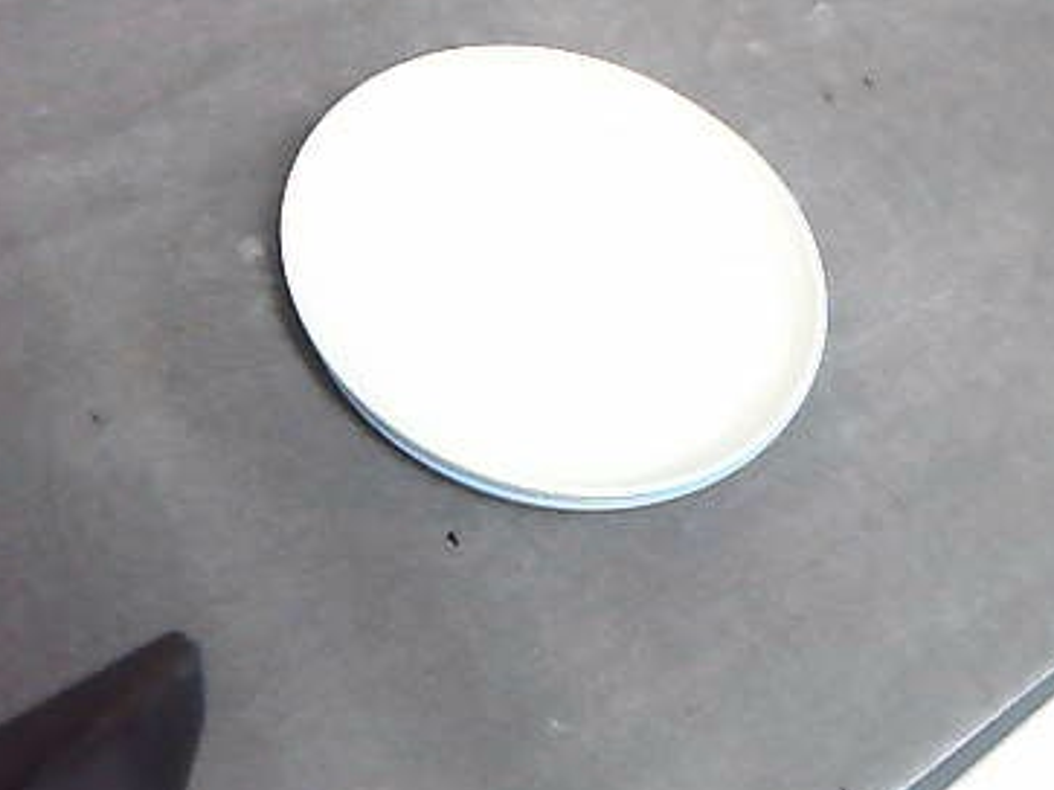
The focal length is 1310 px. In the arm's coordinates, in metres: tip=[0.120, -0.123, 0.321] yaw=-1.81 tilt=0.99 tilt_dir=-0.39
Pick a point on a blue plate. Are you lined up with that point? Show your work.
Blue plate: at (468, 477)
Where the gripper would land, going straight down: below the picture
Offset right in the picture ≈ -0.017 m
Offset up in the picture ≈ 0.179 m
Picture right, in the arm's axes = (cos(yaw), sin(yaw)) = (cos(-1.81), sin(-1.81)) = (-0.237, -0.972)
Picture up, in the arm's axes = (-sin(yaw), cos(yaw)) = (0.972, -0.237)
Move = offset right × picture right + offset up × picture up = -0.017 × (-0.237, -0.972) + 0.179 × (0.972, -0.237) = (0.178, -0.026) m
Goal = tip + move = (0.120, -0.123) + (0.178, -0.026) = (0.298, -0.149) m
Distance to move = √(0.178² + (-0.026)²) = 0.180 m
Lined up (within 0.02 m)? 0.180 ≥ 0.02, so no
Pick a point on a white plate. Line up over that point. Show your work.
White plate: at (550, 274)
Where the gripper would land, going straight down: below the picture
Offset right in the picture ≈ 0.006 m
Offset up in the picture ≈ 0.268 m
Picture right, in the arm's axes = (cos(yaw), sin(yaw)) = (cos(-1.81), sin(-1.81)) = (-0.237, -0.972)
Picture up, in the arm's axes = (-sin(yaw), cos(yaw)) = (0.972, -0.237)
Move = offset right × picture right + offset up × picture up = 0.006 × (-0.237, -0.972) + 0.268 × (0.972, -0.237) = (0.259, -0.069) m
Goal = tip + move = (0.120, -0.123) + (0.259, -0.069) = (0.379, -0.192) m
Distance to move = √(0.259² + (-0.069)²) = 0.268 m
Lined up to begin with (within 0.02 m)? 0.268 ≥ 0.02, so no
